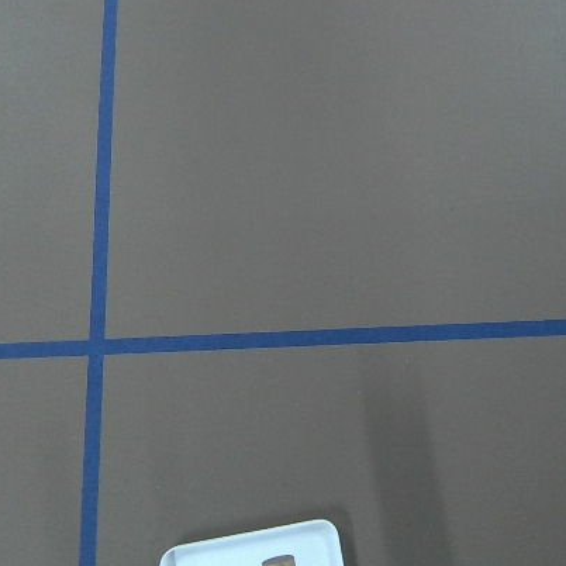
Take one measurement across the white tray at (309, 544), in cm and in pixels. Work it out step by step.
Real size ≈ 9.0 cm
Edges: (186, 544), (338, 544)
Apparent size = 338 − 186 = 152 px
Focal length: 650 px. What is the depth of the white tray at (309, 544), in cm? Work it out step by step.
Depth = focal length × real size / apparent size = 650 × 9.0 / 152 = 38.5 cm
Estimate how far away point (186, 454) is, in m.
0.403
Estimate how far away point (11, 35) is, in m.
0.483
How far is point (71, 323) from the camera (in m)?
0.426
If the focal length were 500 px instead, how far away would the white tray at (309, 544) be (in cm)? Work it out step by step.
Depth = focal length × real size / apparent size = 500 × 9.0 / 152 = 29.6 cm
